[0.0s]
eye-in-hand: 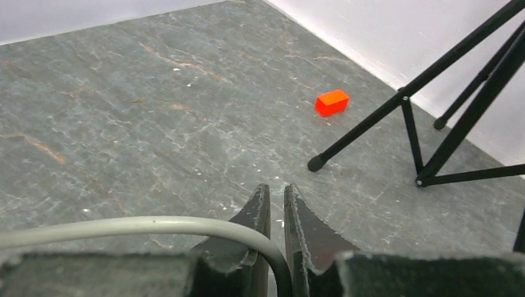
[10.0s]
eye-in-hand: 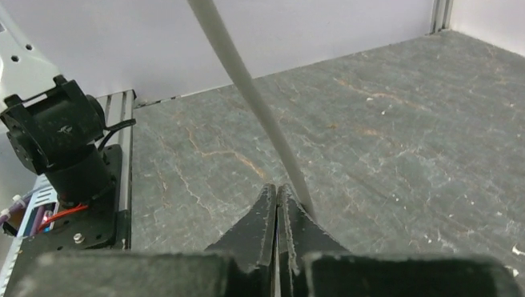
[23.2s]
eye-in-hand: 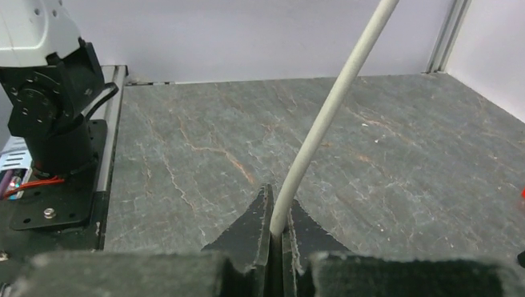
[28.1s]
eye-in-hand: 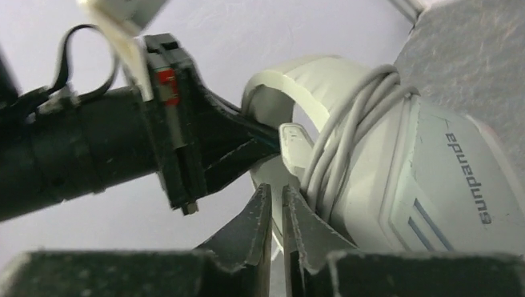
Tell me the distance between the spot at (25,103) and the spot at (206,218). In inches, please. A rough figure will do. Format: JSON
{"estimate_in": 22}
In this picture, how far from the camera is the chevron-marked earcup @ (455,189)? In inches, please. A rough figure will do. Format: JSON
{"estimate_in": 5}
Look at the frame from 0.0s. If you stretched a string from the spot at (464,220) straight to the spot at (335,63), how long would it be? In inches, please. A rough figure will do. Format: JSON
{"estimate_in": 15}
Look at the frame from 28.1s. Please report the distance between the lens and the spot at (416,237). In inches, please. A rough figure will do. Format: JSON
{"estimate_in": 5}
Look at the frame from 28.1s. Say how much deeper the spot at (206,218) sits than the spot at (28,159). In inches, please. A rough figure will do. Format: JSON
{"estimate_in": 21}
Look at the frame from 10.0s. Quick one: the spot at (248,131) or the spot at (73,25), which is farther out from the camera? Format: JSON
{"estimate": "spot at (73,25)"}
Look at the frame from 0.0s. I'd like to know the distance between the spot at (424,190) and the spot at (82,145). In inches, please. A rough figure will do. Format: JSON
{"estimate_in": 18}
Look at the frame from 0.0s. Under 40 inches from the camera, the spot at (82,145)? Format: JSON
{"estimate": true}
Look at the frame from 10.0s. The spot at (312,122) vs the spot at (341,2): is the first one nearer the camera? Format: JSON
{"estimate": true}
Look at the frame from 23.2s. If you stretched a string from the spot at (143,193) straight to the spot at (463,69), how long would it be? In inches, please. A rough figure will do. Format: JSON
{"estimate_in": 29}
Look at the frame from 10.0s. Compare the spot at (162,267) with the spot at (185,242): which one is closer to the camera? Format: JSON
{"estimate": "spot at (162,267)"}
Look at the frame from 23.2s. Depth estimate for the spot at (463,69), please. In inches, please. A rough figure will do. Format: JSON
{"estimate_in": 31}
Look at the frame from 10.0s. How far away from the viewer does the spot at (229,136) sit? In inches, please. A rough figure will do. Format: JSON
{"estimate_in": 21}
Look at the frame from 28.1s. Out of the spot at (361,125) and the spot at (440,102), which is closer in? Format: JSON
{"estimate": "spot at (361,125)"}
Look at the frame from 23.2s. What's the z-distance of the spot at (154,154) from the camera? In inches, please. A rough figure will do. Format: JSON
{"estimate_in": 18}
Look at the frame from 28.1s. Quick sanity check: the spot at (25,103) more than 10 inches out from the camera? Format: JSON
{"estimate": false}
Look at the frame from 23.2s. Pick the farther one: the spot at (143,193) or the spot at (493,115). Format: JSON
{"estimate": "spot at (493,115)"}
